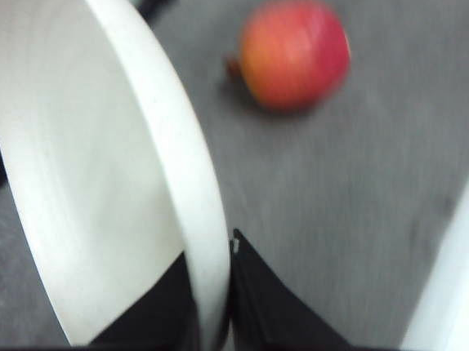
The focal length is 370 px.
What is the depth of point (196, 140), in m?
0.087
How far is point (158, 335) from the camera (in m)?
0.072
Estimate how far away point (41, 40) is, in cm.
17.7
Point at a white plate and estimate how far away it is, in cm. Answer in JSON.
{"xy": [106, 157], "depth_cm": 18.0}
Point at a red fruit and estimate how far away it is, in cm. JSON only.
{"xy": [295, 56], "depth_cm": 25.1}
